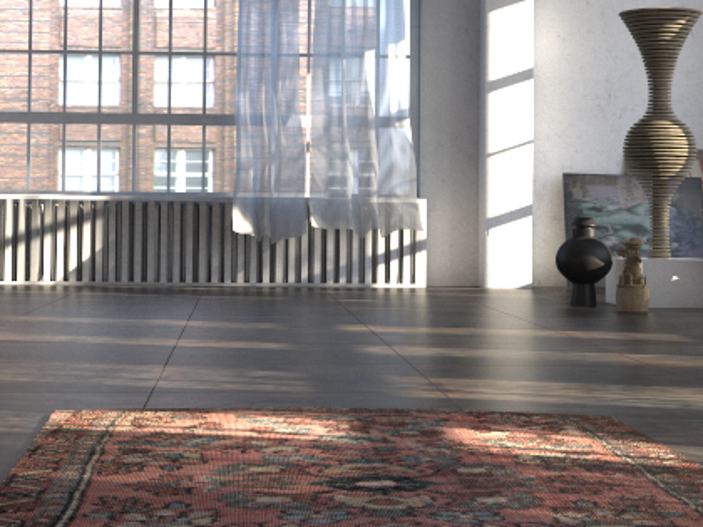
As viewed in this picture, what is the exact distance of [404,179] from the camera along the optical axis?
14016 millimetres

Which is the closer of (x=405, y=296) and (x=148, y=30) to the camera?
(x=405, y=296)

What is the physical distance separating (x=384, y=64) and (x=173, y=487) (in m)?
11.1

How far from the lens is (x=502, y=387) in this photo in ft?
19.3

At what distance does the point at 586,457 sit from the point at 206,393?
73.5 inches

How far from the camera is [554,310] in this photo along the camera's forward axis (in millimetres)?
10949

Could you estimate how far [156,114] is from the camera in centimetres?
1446

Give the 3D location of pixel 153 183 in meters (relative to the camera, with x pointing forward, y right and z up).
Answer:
(14.48, -1.95, 0.79)

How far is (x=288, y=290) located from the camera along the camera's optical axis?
534 inches

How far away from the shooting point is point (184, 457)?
13.1 ft

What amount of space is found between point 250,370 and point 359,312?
413cm

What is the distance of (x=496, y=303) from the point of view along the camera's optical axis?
1175 cm

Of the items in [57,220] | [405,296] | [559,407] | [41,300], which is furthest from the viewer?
[57,220]

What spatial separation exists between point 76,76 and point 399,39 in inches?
125

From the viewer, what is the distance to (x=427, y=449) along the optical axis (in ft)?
13.7

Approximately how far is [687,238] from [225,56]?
4.89m

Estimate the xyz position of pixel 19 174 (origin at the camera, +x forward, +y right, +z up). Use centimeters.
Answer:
(1438, -325, 87)

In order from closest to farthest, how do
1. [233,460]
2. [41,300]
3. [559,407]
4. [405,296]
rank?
1. [233,460]
2. [559,407]
3. [41,300]
4. [405,296]

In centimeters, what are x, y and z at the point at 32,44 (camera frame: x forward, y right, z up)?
(1435, -313, 215)

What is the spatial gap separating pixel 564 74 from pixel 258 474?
37.9 feet

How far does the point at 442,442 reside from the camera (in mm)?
4302

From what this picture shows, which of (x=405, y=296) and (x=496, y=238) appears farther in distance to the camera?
(x=496, y=238)
